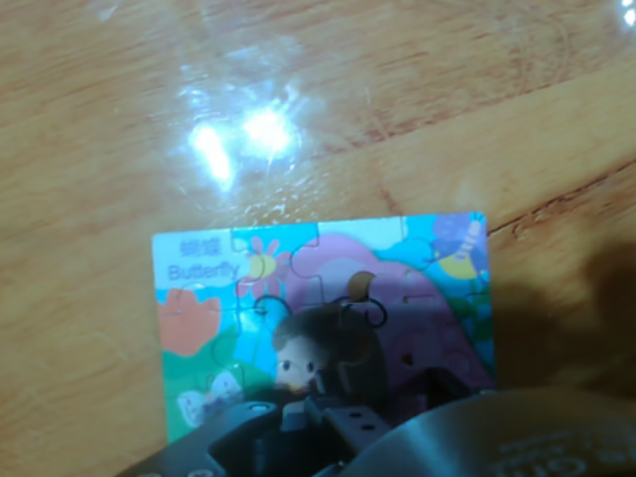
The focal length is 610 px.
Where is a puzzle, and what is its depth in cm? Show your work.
Location: (399, 265)
Endpoints: (161, 338), (490, 309)
Apparent size = √((490 − 161)² + (338 − 309)²) = 330 px
Physical size ≈ 12.1 cm
Depth = focal length × physical size / apparent size = 610 × 12.1 / 330 = 22.4 cm
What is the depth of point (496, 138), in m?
0.222
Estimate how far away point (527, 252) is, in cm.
22.4
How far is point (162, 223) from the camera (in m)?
0.223
